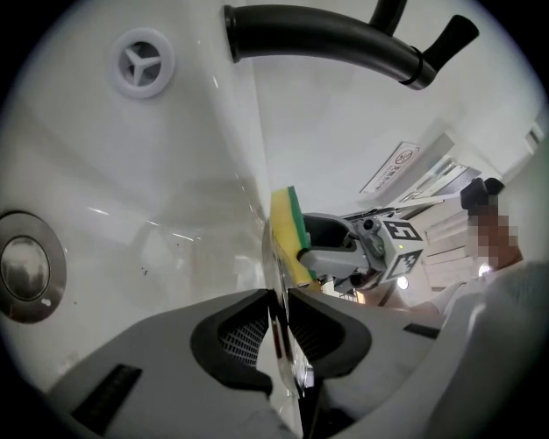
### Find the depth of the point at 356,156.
28.1 cm

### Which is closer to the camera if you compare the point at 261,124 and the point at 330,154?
The point at 261,124

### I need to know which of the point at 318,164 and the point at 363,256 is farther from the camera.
The point at 318,164

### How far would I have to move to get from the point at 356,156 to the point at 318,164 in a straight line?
10.4 cm

